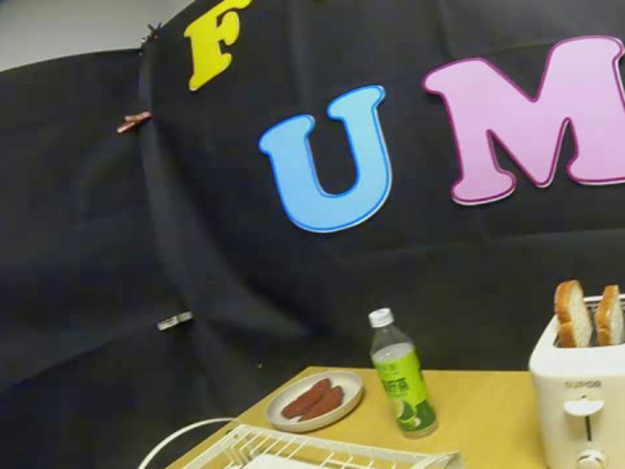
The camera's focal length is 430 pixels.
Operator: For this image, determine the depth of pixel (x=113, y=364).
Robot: 106.8 centimetres.
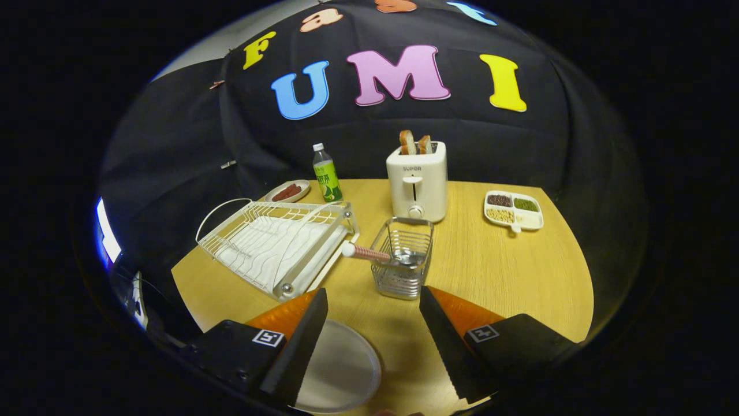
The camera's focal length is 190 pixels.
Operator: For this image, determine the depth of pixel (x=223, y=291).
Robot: 29.4 centimetres.
